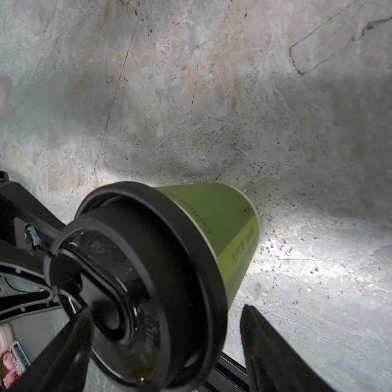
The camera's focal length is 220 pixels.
Input: What lateral and vertical jog brings the TCP onto the line toward the black sip lid at (149,271)? Use a full sentence.
Output: The end effector points straight at the black sip lid at (149,271) after shifting 0.2 inches left and 1.4 inches up.
